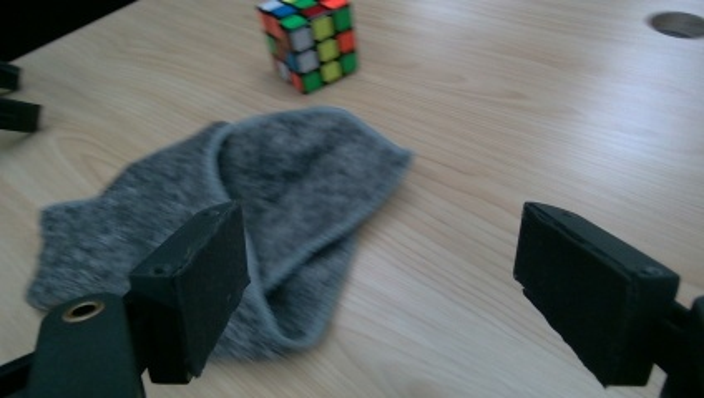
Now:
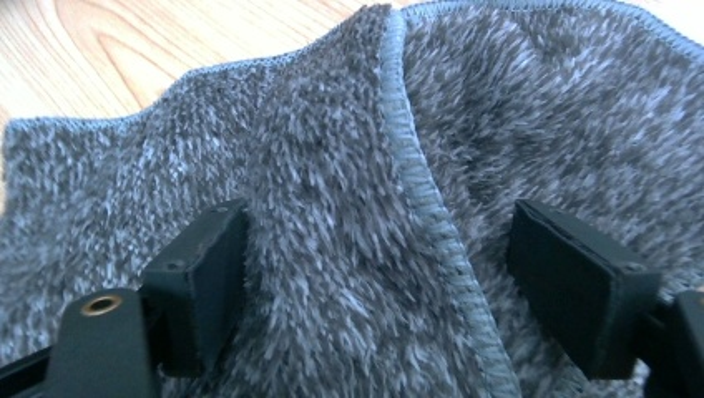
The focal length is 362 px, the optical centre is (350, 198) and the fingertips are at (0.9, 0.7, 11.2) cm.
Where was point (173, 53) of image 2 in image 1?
[125, 160]
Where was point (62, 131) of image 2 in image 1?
[65, 207]
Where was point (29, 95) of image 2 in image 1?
[44, 193]
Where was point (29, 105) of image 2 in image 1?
[44, 198]
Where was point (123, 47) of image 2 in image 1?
[98, 160]
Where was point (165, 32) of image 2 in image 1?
[121, 149]
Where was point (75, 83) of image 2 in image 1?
[71, 183]
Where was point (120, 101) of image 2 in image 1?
[96, 189]
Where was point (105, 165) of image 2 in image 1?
[89, 221]
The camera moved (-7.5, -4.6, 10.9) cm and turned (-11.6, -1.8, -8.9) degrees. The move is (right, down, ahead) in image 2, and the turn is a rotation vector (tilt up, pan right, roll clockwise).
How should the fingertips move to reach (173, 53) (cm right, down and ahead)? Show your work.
Same point in image 1: (125, 160)
Lens distortion: small, but the parallax is too slight for a reliable depth
Depth ≈ 15.0 cm
Right of the camera = (x - centre x) × depth / focal length = (173 - 350) × 15.0 / 362 = -7.3 cm
Down from the camera = (y - centre y) × depth / focal length = (53 - 198) × 15.0 / 362 = -6.0 cm
From the fingertips = (right, down, depth) - fingertips = (-7.3, -6.0, 15.0) - (0.9, 0.7, 11.2) = (-8.2, -6.7, 3.8) cm
Between the fingers? no
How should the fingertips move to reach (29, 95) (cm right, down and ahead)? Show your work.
Same point in image 1: (44, 193)
Lens distortion: small, but the parallax is too slight for a reliable depth
Depth ≈ 14.2 cm
Right of the camera = (x - centre x) × depth / focal length = (29 - 350) × 14.2 / 362 = -12.6 cm
Down from the camera = (y - centre y) × depth / focal length = (95 - 198) × 14.2 / 362 = -4.0 cm
From the fingertips = (right, down, depth) - fingertips = (-12.6, -4.0, 14.2) - (0.9, 0.7, 11.2) = (-13.5, -4.7, 3.0) cm
Between the fingers? no
